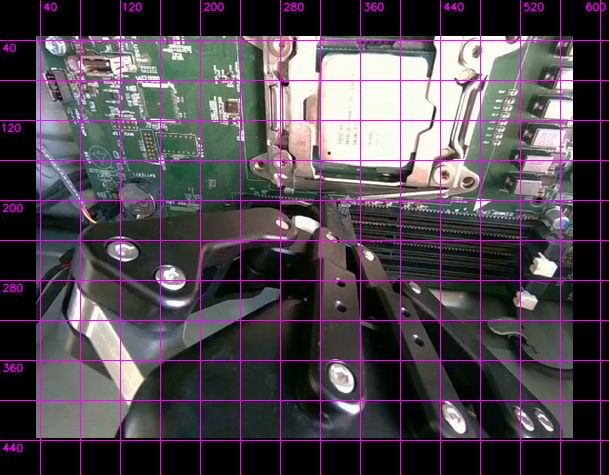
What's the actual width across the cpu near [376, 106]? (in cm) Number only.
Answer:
4.4
